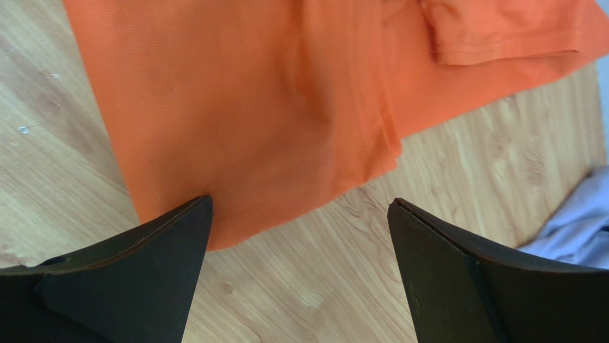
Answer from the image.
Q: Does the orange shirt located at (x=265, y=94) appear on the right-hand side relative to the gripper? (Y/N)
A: N
